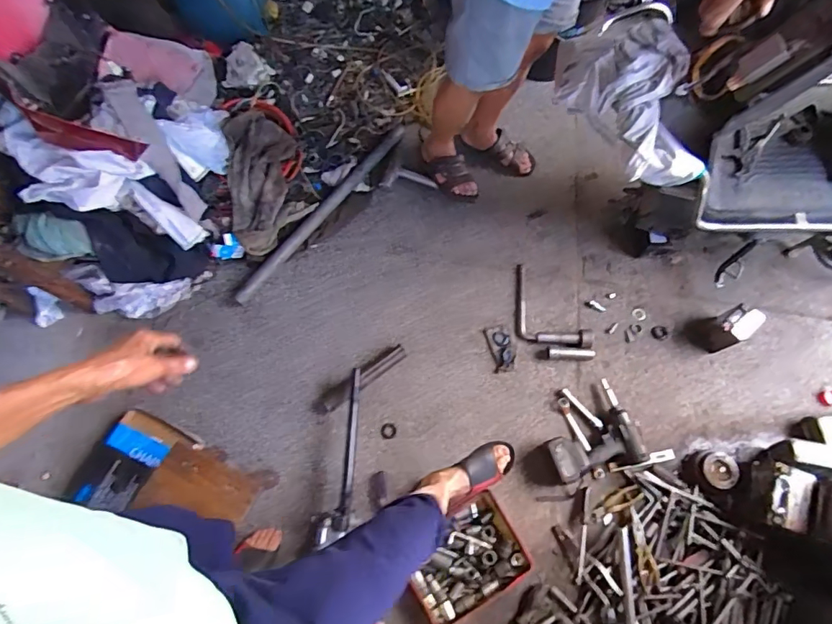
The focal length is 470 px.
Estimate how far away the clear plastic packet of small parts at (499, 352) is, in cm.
135.0
